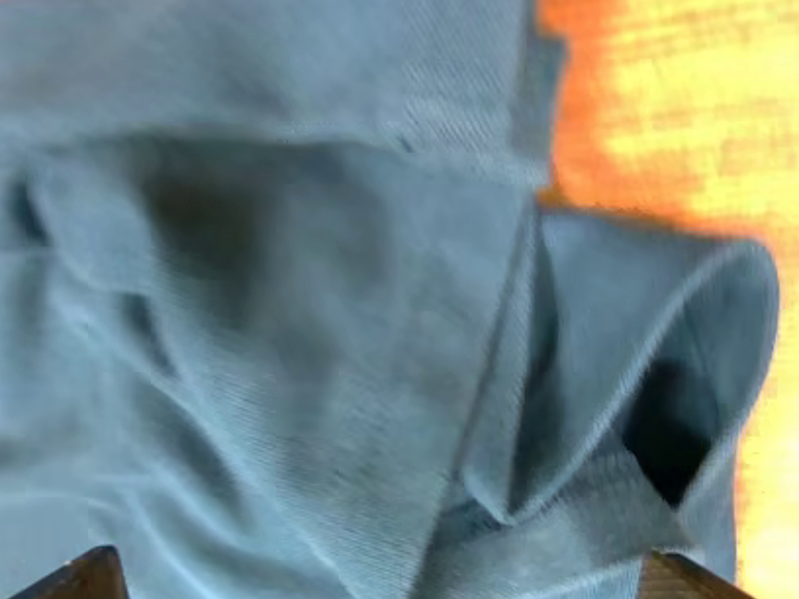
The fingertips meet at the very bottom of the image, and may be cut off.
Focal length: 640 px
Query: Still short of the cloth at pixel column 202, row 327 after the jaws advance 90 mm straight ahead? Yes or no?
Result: No.
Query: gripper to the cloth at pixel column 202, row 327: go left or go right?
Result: left
